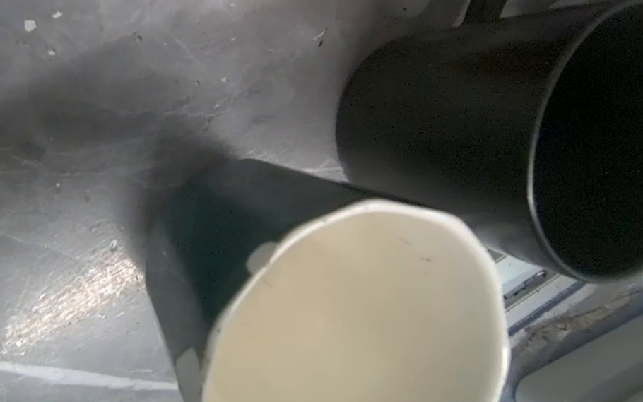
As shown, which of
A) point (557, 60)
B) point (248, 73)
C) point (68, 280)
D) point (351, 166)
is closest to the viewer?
point (557, 60)

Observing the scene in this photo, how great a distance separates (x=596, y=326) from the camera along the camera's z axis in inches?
13.66

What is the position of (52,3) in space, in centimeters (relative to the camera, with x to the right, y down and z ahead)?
(-10.2, -7.2, 16.0)

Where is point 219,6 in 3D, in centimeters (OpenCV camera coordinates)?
(-4.3, -7.7, 19.5)

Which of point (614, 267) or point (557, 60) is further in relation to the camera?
point (614, 267)

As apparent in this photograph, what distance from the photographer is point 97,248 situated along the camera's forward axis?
0.613 feet

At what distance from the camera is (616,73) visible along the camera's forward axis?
20.1cm

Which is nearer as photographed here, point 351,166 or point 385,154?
point 385,154

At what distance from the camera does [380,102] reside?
0.214 m

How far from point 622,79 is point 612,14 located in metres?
0.040

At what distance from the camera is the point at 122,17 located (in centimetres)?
17.5

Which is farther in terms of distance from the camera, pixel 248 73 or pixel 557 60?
pixel 248 73

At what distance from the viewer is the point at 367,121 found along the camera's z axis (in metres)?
0.219

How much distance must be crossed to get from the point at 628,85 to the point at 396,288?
110 millimetres

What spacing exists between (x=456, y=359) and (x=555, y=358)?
0.704 ft

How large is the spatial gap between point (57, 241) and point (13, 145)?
42mm

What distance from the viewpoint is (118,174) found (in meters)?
0.186

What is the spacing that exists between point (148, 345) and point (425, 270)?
0.129m

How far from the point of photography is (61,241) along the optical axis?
0.178 meters

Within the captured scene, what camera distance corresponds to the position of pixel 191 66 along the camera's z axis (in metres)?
0.193

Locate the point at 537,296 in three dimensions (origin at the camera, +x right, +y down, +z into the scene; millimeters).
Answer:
(116, 51, 323)

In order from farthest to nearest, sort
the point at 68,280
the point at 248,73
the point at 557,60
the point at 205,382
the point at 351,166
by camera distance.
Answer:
the point at 351,166
the point at 248,73
the point at 68,280
the point at 557,60
the point at 205,382

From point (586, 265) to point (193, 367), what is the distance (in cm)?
13.5
